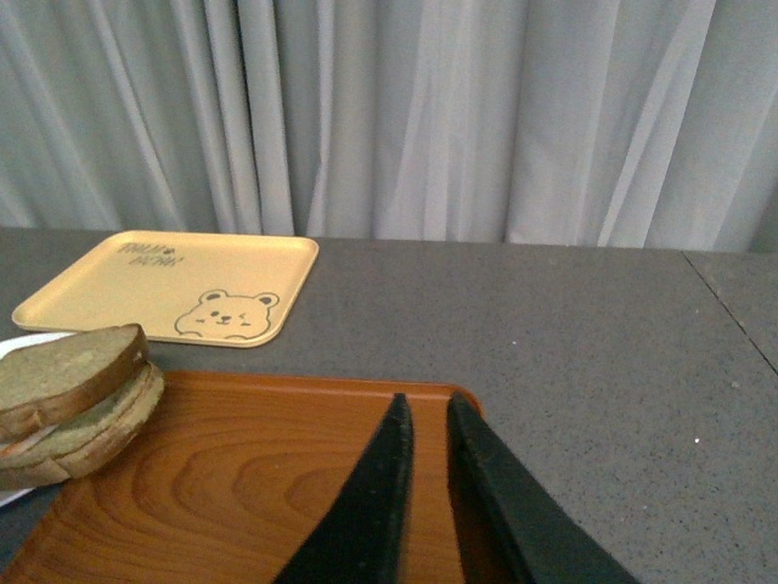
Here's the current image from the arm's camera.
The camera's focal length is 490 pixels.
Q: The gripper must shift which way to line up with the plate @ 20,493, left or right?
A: Horizontally, the plate @ 20,493 is offset from the gripper to the left.
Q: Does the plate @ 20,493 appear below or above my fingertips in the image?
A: In the image, the plate @ 20,493 is below the fingertips.
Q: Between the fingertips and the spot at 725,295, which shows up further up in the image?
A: In the image, the spot at 725,295 appears further up.
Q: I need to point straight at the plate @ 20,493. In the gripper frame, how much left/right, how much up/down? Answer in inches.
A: The sideways and vertical offset from the gripper's axis to the plate @ 20,493 is 10.6in left and 8.6in down.
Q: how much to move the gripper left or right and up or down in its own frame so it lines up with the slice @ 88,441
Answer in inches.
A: The alignment correction needed for the slice @ 88,441 in the tool frame is 8.1in left and 6.6in down.
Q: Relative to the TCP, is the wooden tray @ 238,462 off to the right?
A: Nope
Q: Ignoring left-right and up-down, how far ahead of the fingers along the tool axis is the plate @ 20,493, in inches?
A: In the gripper's forward direction, the gap from the tips to the plate @ 20,493 measures 5.8in.
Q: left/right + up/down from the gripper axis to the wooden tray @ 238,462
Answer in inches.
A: The in-plane displacement from the gripper axis to the wooden tray @ 238,462 amounts to 4.9in left and 8.9in down.
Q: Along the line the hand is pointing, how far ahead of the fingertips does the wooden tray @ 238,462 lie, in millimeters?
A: Along where the gripper points, the separation between its tips and the wooden tray @ 238,462 is 182mm.
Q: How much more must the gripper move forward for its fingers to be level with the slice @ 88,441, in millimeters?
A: Only counting the approach direction, the slice @ 88,441 is forward of the fingertip plane by 148mm.
